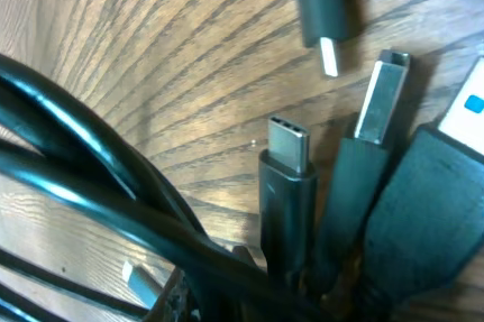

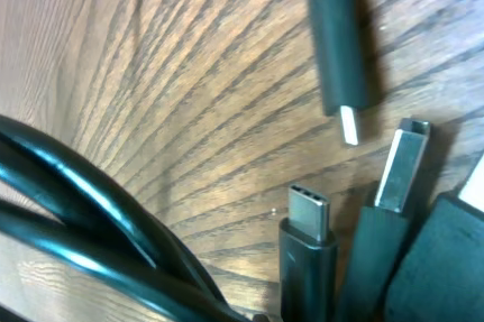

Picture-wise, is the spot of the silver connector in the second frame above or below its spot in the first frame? below
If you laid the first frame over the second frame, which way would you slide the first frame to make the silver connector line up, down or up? down
